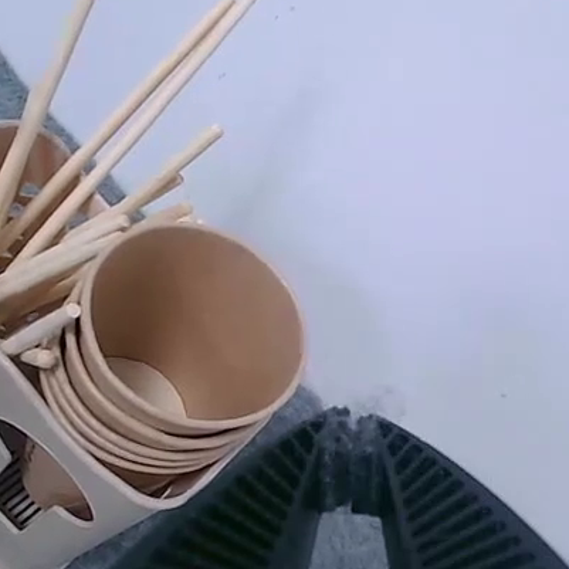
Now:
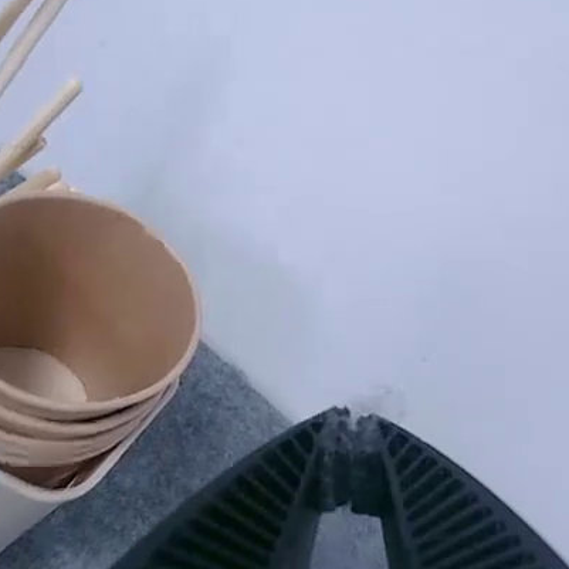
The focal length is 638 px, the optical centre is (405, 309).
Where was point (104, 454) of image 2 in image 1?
[200, 471]
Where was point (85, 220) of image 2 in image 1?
[210, 252]
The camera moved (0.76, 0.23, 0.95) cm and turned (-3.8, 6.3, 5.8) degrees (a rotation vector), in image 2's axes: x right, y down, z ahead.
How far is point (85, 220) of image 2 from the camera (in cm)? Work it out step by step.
Same point in image 1: (210, 252)
Lens distortion: small
With the camera's turn undone = (210, 252) rotated by (3.8, -6.3, -5.8) degrees = (121, 231)
Parallax in x = 121 - 85 = 36 px
Pixels from centre = 121 - 405 = -284 px
Depth = (focal length * move right - pixels from centre * move ahead) / parallax = (638 * 0.76 - (-284) * 0.95) / 36 = (484.88 - (-269.8)) / 36 = 754.68 / 36 = 21.0 cm
